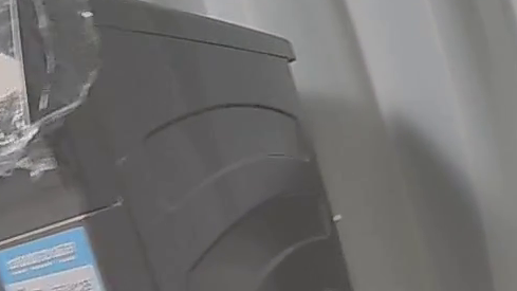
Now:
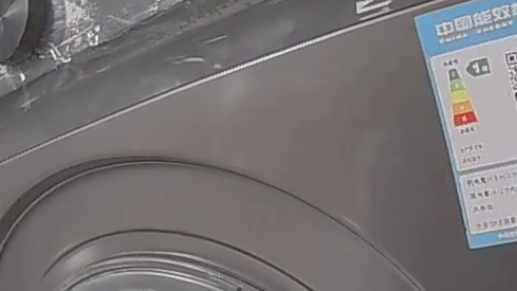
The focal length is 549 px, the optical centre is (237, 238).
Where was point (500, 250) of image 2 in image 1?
out of view
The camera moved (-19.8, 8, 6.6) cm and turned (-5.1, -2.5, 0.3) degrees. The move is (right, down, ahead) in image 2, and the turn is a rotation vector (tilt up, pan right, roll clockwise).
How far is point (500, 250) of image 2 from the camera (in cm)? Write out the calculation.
In image 1: out of view, so can't triangulate
Estimated depth: about 24.2 cm
